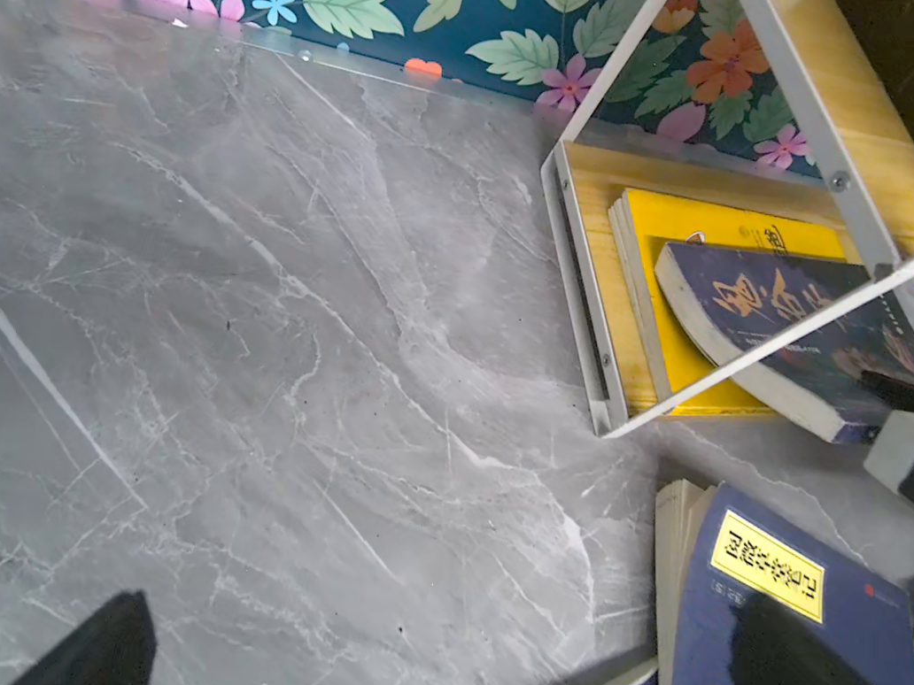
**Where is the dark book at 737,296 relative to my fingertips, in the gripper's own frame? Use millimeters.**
In the tool frame, the offset from the fingertips to the dark book at 737,296 is 187 millimeters to the right, 82 millimeters down and 267 millimeters forward.

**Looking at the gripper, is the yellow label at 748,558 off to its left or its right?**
Pretty sure it's right.

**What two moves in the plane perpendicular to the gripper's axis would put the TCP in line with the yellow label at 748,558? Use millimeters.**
It's 177 millimeters to the right and 194 millimeters down.

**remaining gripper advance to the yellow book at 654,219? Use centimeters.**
Close to 32.0 centimeters.

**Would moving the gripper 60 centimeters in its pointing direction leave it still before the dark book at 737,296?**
nope

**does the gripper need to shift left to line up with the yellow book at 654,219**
nope

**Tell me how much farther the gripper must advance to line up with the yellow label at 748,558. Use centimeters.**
Roughly 17.7 centimeters ahead of the tips.

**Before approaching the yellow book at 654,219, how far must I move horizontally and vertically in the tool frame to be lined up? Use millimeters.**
To line the gripper up with the yellow book at 654,219 in its own frame, it should move 147 millimeters to the right and 53 millimeters down.

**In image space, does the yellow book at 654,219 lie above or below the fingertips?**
In the photo, the yellow book at 654,219 is above the fingertips.

